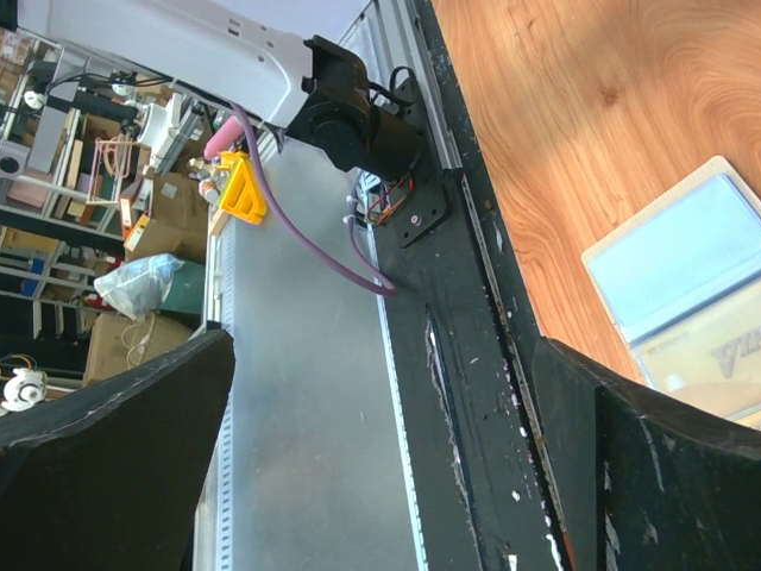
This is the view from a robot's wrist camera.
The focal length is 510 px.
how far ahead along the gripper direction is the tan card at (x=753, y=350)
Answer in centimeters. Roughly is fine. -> 6
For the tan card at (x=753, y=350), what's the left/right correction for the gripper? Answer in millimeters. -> 186 right
